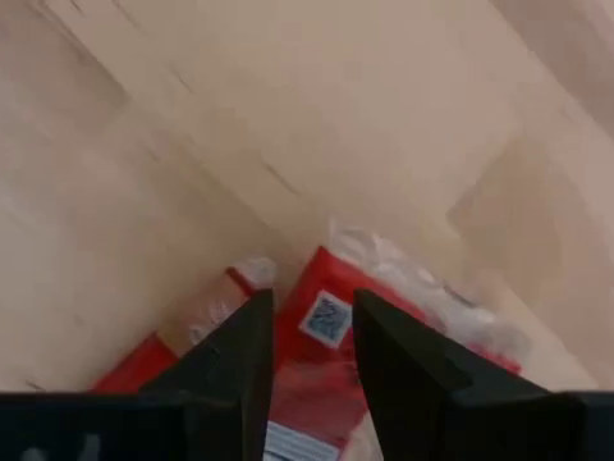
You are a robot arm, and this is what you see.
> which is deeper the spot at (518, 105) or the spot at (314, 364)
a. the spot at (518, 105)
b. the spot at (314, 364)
a.
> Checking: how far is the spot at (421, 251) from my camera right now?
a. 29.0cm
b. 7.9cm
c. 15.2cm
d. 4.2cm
c.
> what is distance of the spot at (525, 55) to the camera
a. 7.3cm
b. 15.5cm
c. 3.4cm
b.
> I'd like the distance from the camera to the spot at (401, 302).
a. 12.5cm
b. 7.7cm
a.
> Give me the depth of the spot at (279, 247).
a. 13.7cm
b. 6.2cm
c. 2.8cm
a.
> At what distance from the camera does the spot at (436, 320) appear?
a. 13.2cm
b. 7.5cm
a.
